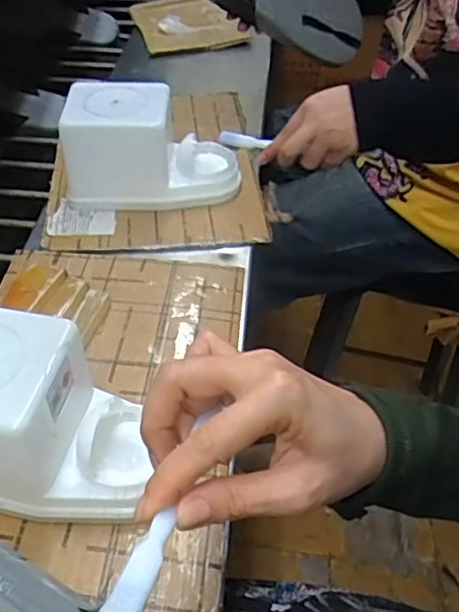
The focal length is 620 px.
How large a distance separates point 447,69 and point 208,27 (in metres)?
0.488

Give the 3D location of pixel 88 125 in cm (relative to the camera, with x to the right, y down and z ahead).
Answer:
(-14.4, -18.4, 63.1)

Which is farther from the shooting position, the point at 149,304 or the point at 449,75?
the point at 449,75

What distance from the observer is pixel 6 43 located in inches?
42.79

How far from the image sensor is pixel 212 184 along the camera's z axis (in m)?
0.691

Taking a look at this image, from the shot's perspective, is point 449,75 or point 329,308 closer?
point 449,75

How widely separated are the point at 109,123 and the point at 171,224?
0.401ft

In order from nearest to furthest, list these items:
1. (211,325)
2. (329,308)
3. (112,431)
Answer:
(112,431)
(211,325)
(329,308)

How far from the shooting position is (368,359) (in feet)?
4.959

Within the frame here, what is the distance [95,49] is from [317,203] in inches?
21.30

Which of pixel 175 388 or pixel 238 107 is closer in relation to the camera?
pixel 175 388

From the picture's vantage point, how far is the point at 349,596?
1.728ft

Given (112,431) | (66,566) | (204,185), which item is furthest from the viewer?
(204,185)

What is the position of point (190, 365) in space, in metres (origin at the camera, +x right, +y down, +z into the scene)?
(-0.017, 0.026, 0.275)

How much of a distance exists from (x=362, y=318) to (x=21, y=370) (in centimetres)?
138.9

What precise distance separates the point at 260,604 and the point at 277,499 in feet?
0.989

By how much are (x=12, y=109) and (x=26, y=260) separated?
37.5 centimetres

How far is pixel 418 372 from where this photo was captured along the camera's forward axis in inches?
60.57

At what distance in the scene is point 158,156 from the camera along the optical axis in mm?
653

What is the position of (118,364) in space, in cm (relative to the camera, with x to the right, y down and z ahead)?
(-9.4, 4.9, 52.5)

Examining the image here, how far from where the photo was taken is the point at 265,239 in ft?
2.184

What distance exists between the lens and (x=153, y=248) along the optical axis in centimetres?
64.3

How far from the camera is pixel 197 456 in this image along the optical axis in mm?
255
